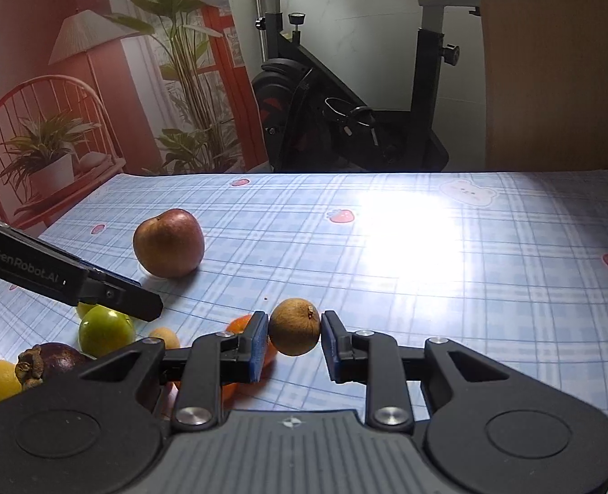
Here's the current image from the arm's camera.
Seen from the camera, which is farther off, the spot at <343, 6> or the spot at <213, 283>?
The spot at <343, 6>
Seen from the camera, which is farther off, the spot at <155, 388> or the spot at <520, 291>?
The spot at <520, 291>
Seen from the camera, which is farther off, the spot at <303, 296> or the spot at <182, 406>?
The spot at <303, 296>
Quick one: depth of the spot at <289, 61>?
102.0 cm
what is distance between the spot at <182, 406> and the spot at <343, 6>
136.2 cm
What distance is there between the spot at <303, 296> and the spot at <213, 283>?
8.5 cm
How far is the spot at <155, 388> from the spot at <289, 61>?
115.5 cm
